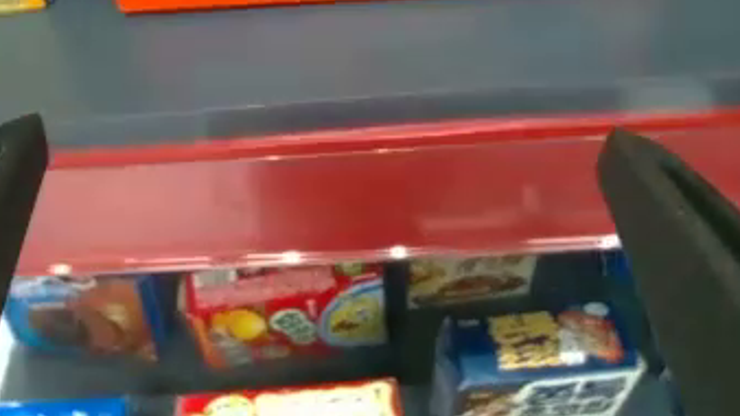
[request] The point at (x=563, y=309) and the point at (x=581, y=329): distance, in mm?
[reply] 15
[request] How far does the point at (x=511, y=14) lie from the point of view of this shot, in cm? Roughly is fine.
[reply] 24
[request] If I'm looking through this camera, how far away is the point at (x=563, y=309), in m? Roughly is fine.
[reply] 0.46
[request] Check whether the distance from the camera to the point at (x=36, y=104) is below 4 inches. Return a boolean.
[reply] false
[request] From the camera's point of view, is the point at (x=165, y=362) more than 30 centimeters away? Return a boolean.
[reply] true
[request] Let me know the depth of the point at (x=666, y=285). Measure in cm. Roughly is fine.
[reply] 11
